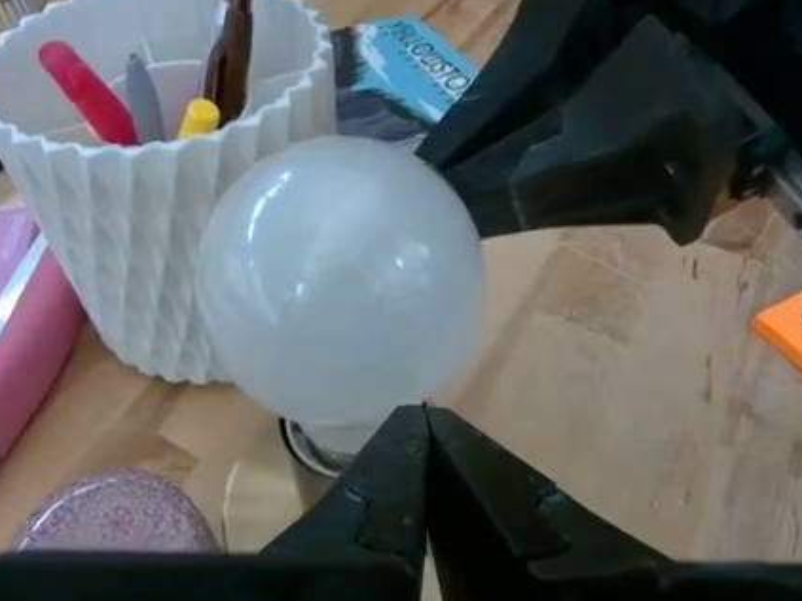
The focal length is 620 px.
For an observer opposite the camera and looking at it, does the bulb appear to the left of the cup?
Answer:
yes
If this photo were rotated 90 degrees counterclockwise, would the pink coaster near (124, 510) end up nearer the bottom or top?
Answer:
bottom
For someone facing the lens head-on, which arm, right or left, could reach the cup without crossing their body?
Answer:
right
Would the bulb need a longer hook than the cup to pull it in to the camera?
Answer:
no
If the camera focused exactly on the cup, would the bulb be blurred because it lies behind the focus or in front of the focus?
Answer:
in front of the focus
